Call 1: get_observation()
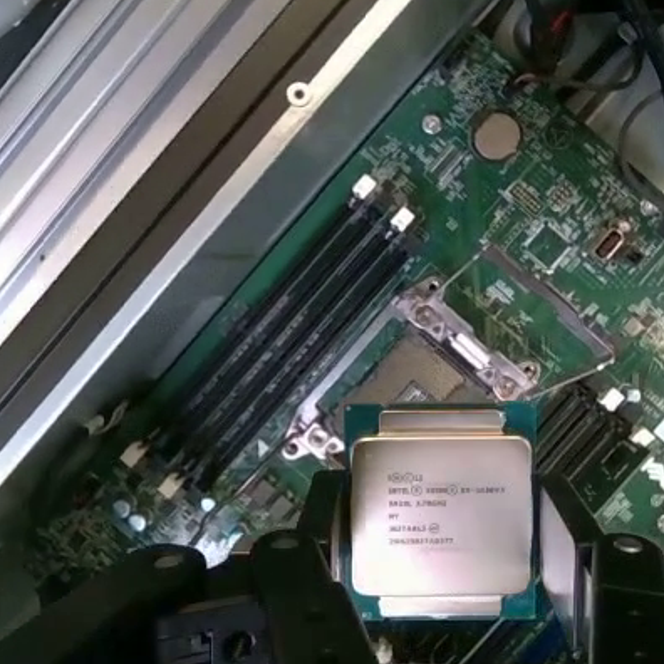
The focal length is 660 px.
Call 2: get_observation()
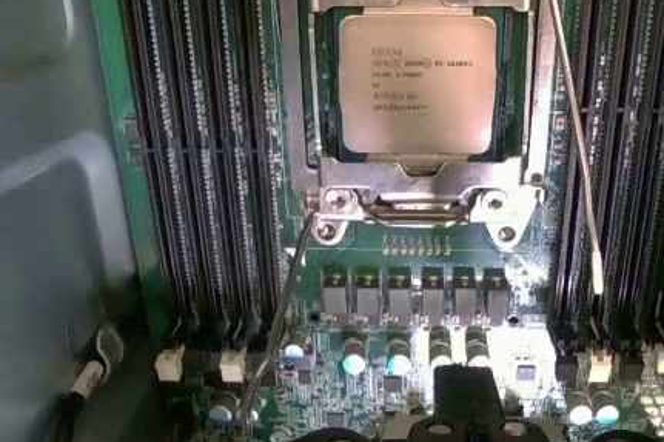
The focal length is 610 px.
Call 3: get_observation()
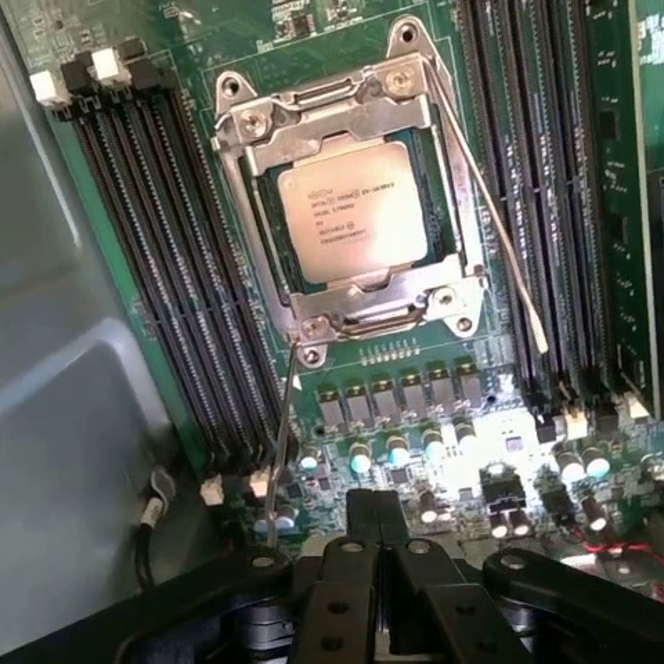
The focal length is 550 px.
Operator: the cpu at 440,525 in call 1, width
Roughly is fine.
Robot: The cpu at 440,525 in call 1: about 0.04 metres.
